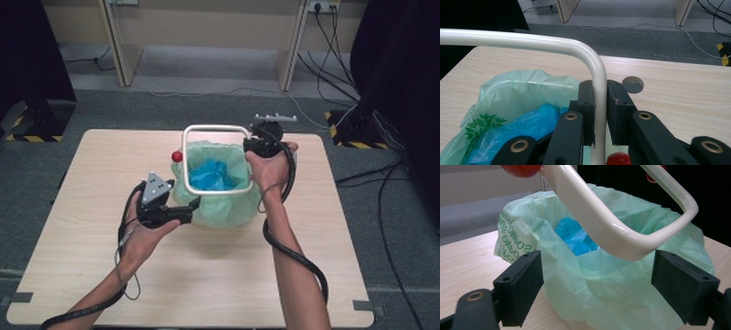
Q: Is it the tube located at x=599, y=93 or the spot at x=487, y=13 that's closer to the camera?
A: the tube located at x=599, y=93
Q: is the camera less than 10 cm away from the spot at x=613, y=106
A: yes
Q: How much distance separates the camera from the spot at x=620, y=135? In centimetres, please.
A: 8.0 cm
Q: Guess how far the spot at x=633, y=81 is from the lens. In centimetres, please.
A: 35.7 cm
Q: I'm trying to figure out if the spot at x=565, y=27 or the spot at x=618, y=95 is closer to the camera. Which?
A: the spot at x=618, y=95
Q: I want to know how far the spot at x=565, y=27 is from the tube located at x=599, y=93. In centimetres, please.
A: 165.4 cm
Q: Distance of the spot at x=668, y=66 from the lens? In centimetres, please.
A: 35.9 cm
